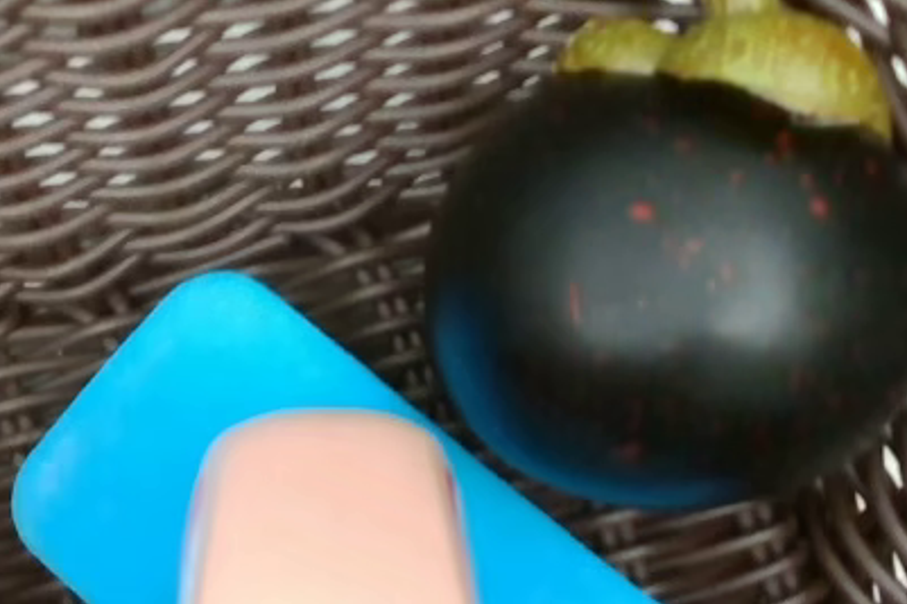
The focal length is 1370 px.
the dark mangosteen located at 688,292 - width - 63 mm
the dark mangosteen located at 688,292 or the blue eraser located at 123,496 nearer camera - the dark mangosteen
